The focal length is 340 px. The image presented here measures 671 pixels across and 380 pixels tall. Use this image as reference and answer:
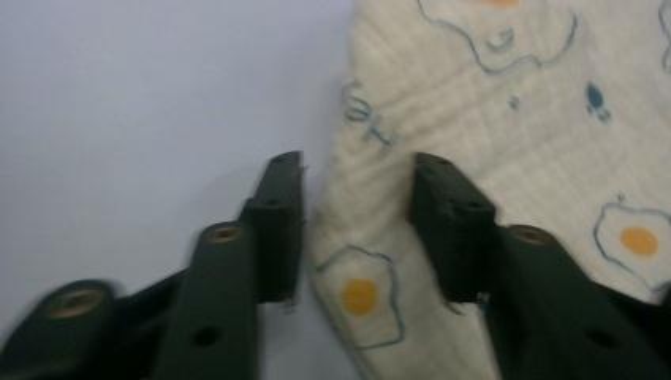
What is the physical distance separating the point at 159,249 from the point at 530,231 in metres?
0.110

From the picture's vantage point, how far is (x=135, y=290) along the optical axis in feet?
0.353

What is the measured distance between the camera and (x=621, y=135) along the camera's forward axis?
0.481 ft

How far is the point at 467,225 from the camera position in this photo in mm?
77

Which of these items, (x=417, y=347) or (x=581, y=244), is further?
(x=581, y=244)

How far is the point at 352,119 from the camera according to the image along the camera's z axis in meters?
0.119

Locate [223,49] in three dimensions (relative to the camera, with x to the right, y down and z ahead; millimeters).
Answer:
(-49, -62, 151)

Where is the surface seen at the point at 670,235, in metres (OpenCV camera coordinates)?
(0.123, 0.016, 0.125)

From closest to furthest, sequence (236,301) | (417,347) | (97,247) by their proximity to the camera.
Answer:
(236,301) → (417,347) → (97,247)

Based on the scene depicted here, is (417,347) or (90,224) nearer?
(417,347)

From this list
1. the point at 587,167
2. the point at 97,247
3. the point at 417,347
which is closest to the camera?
the point at 417,347

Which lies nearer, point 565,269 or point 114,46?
point 565,269

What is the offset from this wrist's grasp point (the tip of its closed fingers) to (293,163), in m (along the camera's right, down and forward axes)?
(-0.017, -0.003, -0.009)

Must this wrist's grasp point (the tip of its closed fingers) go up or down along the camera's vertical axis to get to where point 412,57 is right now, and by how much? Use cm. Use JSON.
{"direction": "up", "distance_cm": 4.7}

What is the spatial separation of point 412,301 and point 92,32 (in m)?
0.173

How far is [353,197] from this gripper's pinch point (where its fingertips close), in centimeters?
0.7

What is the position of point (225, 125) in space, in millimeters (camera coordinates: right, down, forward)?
(-43, -25, 135)

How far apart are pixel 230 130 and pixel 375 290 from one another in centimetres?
8.3

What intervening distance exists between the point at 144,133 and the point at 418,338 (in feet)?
0.397

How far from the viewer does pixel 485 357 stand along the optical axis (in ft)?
0.305

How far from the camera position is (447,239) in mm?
81

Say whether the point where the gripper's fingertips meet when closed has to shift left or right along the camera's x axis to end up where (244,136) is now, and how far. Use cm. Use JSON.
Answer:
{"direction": "left", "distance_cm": 4.0}

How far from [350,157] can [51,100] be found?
0.123m

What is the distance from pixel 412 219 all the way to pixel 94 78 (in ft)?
0.459

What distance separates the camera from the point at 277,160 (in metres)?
0.102

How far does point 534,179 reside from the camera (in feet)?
0.420

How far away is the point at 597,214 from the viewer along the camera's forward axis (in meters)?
0.126
